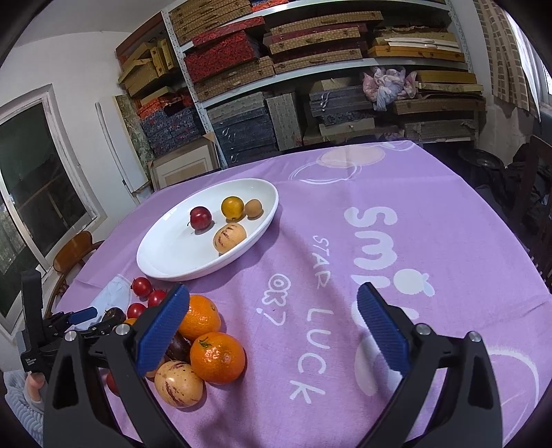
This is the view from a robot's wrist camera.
**Question:** Using depth, how far is the point at [169, 154] from the point at [105, 233] (centimetres)? Answer in a sentence.
**Answer:** The Euclidean distance from the point at [169, 154] to the point at [105, 233] measures 74 cm.

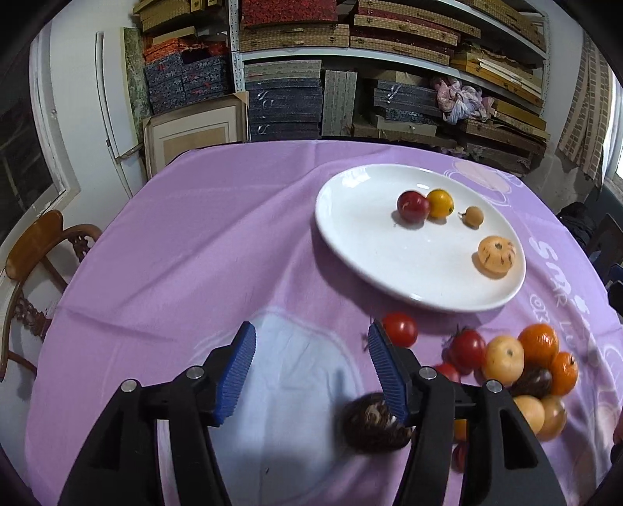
**Question:** Using depth, how far is the dark fruit at [370, 424] from the point at [318, 396] (centimetres)? Answer in a sentence.
**Answer:** The Euclidean distance from the dark fruit at [370, 424] to the point at [318, 396] measures 5 cm.

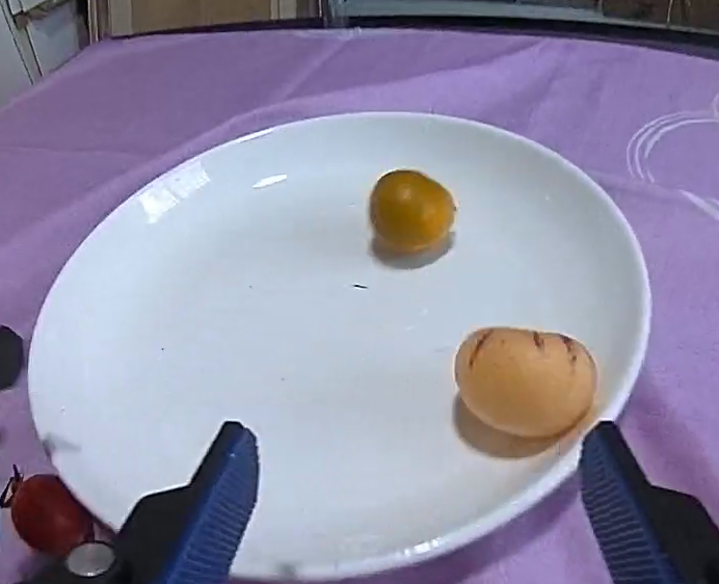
**Question:** Using depth, how far is the white plate at [179, 341] from the pale peach-coloured fruit at [524, 379] (centimetres)? Answer in a sentence.
**Answer:** The Euclidean distance from the white plate at [179, 341] to the pale peach-coloured fruit at [524, 379] measures 16 cm.

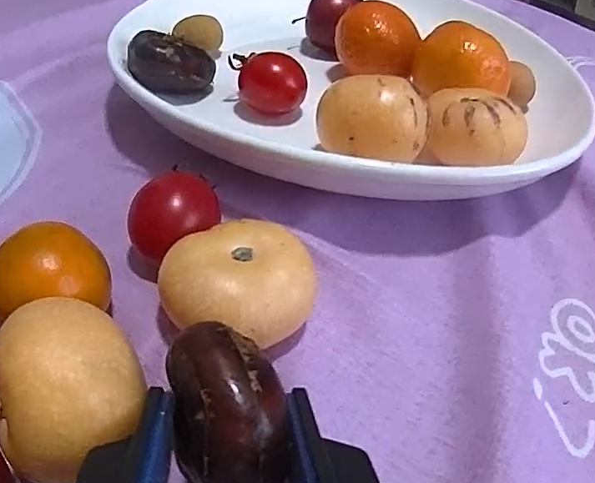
**Question:** Using depth, how far is the point at [459, 372] from the pale yellow fruit at [67, 389] (centimetres)? Answer in a sentence.
**Answer:** The Euclidean distance from the point at [459, 372] to the pale yellow fruit at [67, 389] measures 11 cm.

